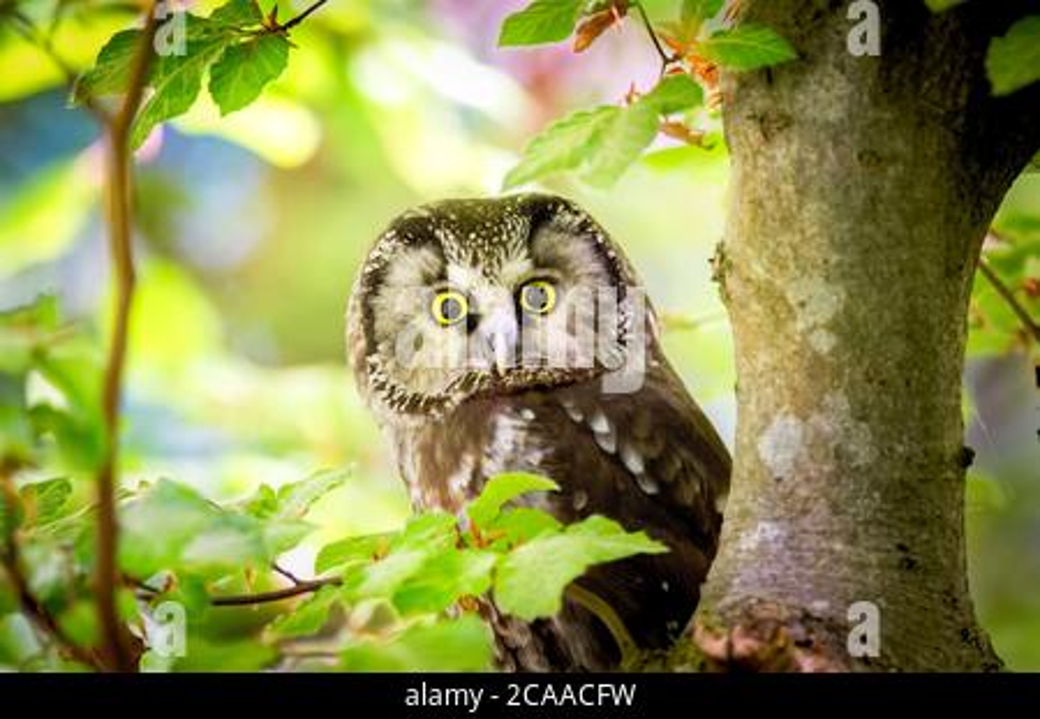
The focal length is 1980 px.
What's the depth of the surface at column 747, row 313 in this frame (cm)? 62.0
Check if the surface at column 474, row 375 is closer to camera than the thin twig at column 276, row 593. No
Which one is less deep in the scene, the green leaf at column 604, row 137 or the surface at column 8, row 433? surface at column 8, row 433
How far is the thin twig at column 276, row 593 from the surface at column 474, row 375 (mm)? 318
